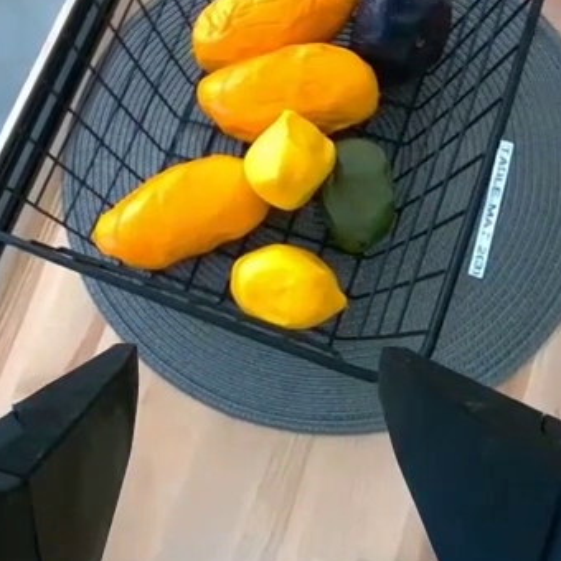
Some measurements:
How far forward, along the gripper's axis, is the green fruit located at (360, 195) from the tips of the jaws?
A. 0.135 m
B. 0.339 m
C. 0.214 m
C
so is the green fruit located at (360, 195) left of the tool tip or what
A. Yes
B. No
B
